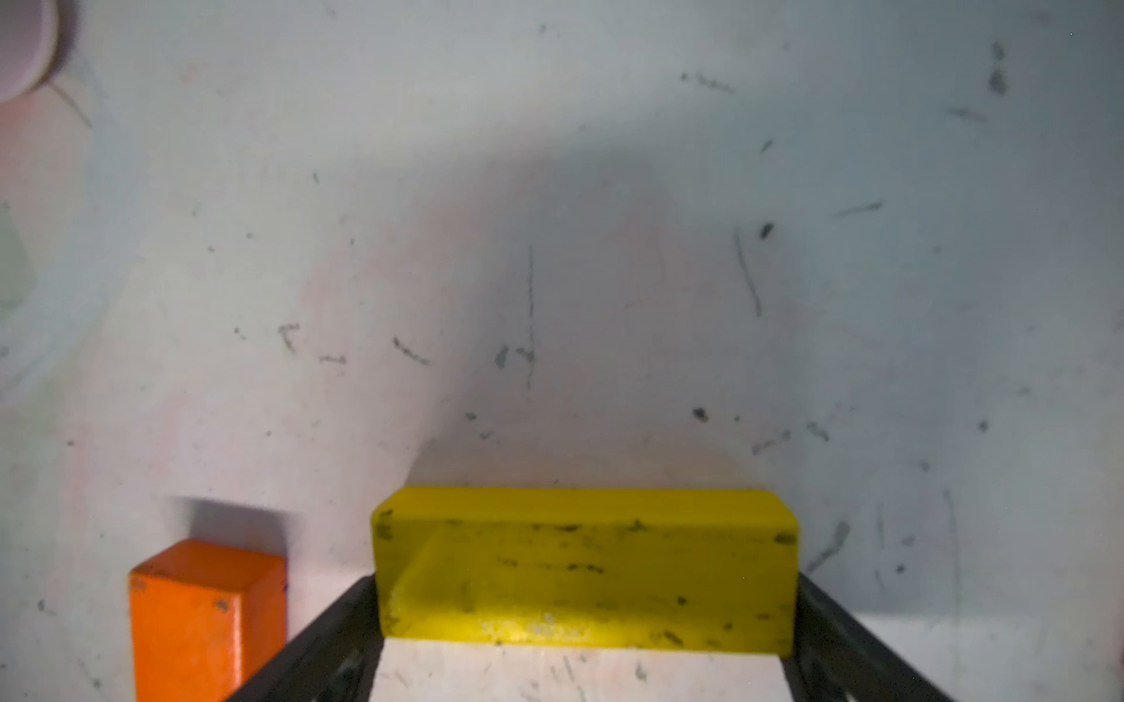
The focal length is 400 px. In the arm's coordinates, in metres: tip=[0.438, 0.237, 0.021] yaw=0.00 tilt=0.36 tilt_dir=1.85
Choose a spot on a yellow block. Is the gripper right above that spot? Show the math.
Yellow block: pixel (583, 571)
Where the gripper would land: (570, 589)
Offset right in the picture ≈ 0.005 m
Offset up in the picture ≈ 0.013 m
Picture right, in the arm's axes = (cos(yaw), sin(yaw)) = (cos(0.00), sin(0.00)) = (1.000, 0.000)
Picture up, in the arm's axes = (-sin(yaw), cos(yaw)) = (0.000, 1.000)
Move = offset right × picture right + offset up × picture up = 0.005 × (1.000, 0.000) + 0.013 × (0.000, 1.000) = (0.005, 0.013) m
New position = tip + move = (0.438, 0.237) + (0.005, 0.013) = (0.443, 0.250) m
Distance to move = √(0.005² + 0.013²) = 0.014 m
Lined up (within 0.02 m)? 0.014 < 0.02, so yes
